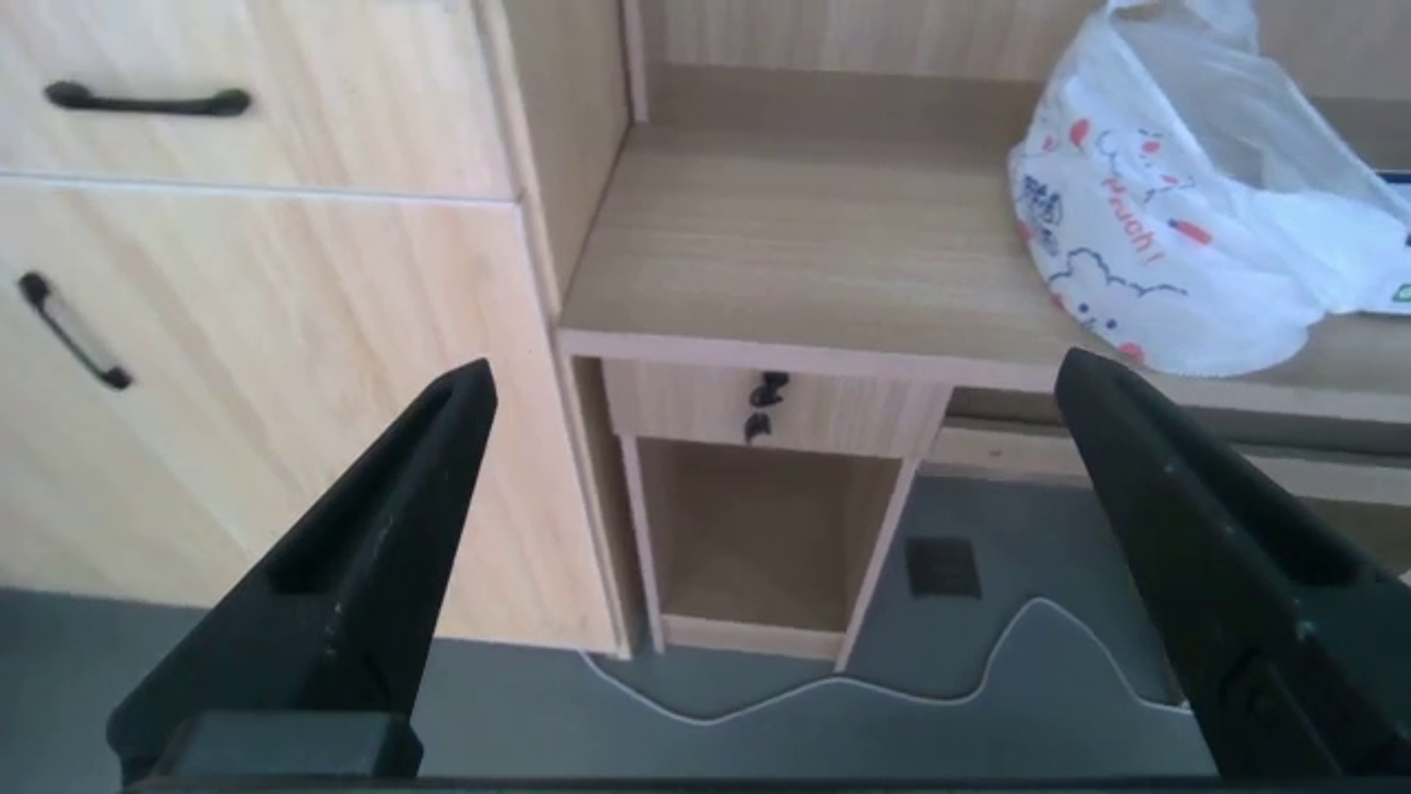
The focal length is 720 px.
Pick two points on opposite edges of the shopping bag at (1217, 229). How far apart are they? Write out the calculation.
Actual size: about 27.3 cm
Endpoints: (1070, 48), (1306, 340)
Size in pixels = sqrt((1306 - 1070)^2 + (340 - 48)^2) = 375 px
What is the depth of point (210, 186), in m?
0.448
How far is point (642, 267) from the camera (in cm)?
55.4
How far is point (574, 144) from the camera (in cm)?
52.2
